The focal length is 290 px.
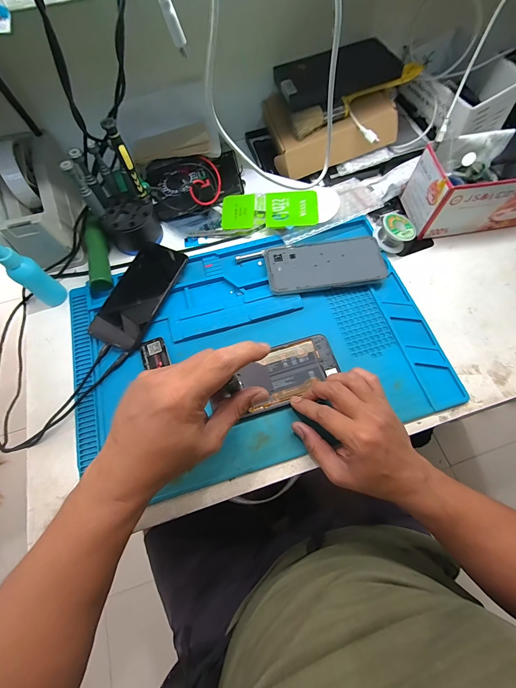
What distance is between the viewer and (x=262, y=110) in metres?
0.523

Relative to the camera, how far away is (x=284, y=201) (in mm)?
469

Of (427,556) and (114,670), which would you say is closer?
(427,556)

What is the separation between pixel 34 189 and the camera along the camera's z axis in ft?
1.336

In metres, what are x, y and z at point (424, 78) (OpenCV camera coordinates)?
(0.291, -0.463, 0.498)

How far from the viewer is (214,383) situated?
0.218 m

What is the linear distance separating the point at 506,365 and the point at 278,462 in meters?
0.328

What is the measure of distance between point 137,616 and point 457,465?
1186 mm

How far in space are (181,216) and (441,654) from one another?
0.593 meters

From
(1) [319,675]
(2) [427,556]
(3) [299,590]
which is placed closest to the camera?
(1) [319,675]

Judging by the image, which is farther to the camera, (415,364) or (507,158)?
(507,158)

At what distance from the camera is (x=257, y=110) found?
52.7cm

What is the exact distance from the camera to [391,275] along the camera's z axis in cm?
43.2

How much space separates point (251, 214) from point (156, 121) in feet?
0.723

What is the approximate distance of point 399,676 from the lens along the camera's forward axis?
0.738ft

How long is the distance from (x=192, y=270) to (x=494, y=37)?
610 mm

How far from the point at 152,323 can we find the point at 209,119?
0.358 meters

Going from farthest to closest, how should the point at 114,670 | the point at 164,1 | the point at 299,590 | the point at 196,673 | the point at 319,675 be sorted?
the point at 114,670
the point at 196,673
the point at 299,590
the point at 319,675
the point at 164,1

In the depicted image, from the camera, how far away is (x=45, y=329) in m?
0.407

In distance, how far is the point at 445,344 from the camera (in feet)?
1.273

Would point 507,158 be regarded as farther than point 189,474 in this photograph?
Yes

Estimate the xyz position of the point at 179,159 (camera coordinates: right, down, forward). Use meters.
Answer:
(-0.133, -0.311, 0.481)

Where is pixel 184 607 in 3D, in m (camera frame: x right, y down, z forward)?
(-0.105, 0.378, 0.410)
